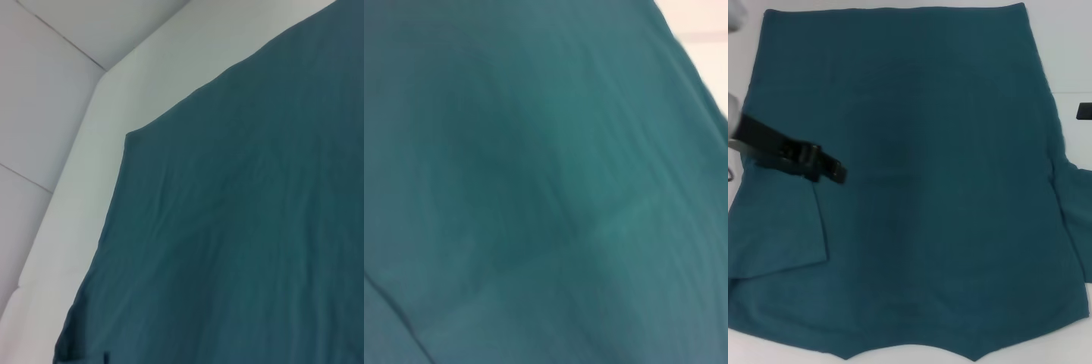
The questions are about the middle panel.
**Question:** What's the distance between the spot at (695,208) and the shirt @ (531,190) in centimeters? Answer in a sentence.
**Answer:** Measured point to point, the spot at (695,208) and the shirt @ (531,190) are 15.7 cm apart.

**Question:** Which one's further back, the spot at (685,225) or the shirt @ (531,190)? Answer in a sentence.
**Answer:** Ranking the spot at (685,225) and the shirt @ (531,190) by depth, the farther comes out as the spot at (685,225).

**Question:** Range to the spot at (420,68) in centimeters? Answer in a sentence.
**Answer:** The camera is separated from the spot at (420,68) by 34.4 cm.

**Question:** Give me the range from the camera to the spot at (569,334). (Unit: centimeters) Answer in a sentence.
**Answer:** Measured from the camera, the spot at (569,334) is 30.3 cm away.

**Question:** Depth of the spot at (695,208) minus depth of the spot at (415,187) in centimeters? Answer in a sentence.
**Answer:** The range offset of the spot at (695,208) beyond the spot at (415,187) is 10.6 cm.

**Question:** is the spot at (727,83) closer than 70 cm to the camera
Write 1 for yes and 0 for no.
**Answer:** 1

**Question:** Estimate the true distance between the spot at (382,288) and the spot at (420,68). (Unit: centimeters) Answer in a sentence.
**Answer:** The estimated distance from the spot at (420,68) to the spot at (382,288) is 16.5 cm.

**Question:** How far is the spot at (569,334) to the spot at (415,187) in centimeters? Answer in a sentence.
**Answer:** distance from the spot at (569,334) to the spot at (415,187) is roughly 13.9 cm

